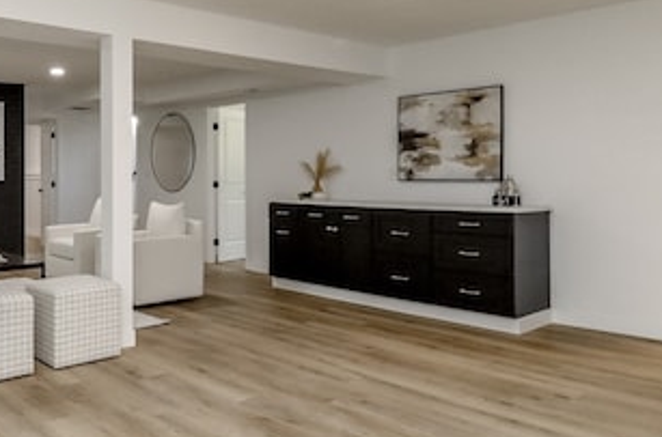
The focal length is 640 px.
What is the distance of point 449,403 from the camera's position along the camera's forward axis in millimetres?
3462

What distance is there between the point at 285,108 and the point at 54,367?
4370mm

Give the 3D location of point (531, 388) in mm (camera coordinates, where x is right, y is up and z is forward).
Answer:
(1044, -918, 3794)

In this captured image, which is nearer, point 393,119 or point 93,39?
point 93,39

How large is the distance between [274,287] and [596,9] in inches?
146

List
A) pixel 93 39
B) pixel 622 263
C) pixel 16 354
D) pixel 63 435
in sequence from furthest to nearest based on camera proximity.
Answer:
1. pixel 622 263
2. pixel 93 39
3. pixel 16 354
4. pixel 63 435

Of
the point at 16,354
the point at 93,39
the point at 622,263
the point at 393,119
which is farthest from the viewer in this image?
the point at 393,119

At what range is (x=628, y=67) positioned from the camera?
5.04 meters

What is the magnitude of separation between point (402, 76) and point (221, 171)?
3.10m

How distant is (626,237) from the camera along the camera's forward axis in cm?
512

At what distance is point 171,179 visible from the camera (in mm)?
8789

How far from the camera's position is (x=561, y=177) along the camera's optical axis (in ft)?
17.7

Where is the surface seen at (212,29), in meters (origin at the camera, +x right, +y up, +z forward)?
(-0.90, 1.43, 4.73)

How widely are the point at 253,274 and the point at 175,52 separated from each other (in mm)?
3385

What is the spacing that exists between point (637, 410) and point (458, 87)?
10.5ft

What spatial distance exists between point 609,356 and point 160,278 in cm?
339

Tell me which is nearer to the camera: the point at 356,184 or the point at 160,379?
the point at 160,379

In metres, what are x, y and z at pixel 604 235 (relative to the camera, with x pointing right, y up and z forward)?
(1.95, -0.12, 5.22)

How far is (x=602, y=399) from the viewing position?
3.67 metres

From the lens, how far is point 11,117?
7.63m

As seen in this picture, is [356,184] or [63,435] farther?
[356,184]

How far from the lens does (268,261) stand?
7333 millimetres

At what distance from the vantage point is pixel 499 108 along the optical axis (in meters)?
5.66
